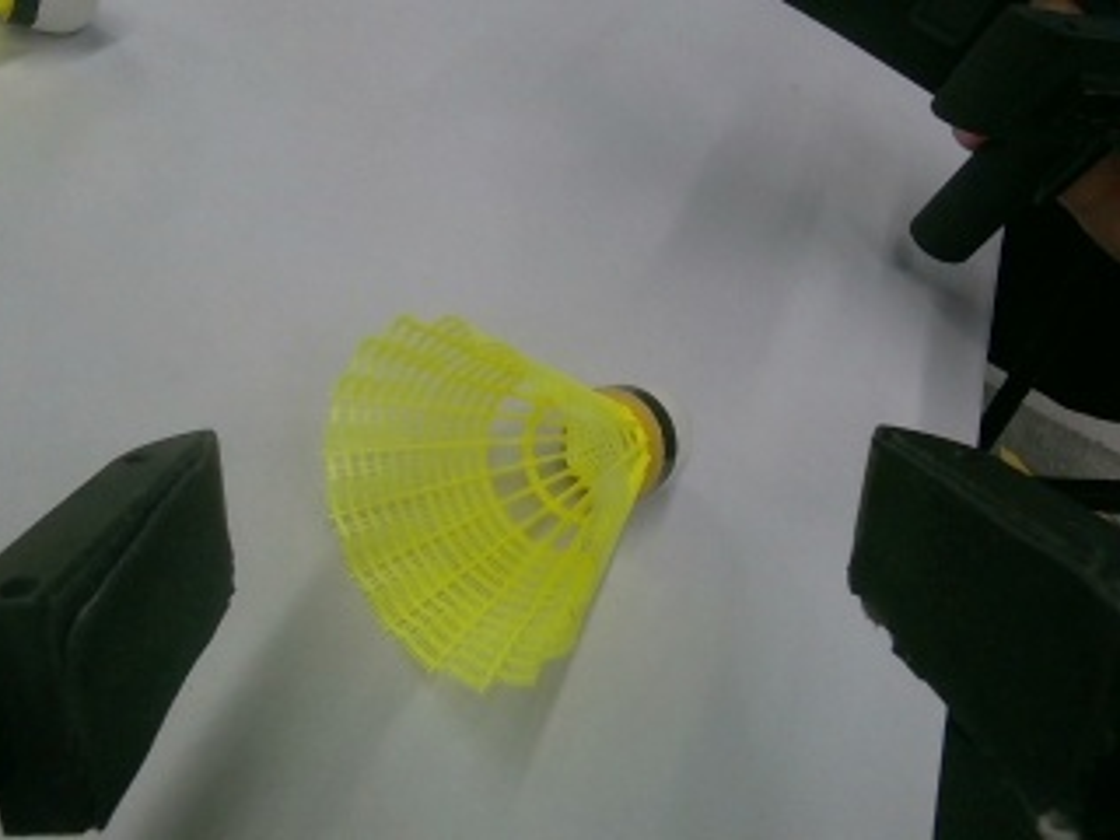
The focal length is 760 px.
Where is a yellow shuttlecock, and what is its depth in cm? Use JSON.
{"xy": [495, 488], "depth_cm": 16.9}
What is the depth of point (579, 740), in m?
0.150
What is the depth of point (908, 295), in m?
0.274
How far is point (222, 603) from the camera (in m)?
0.093
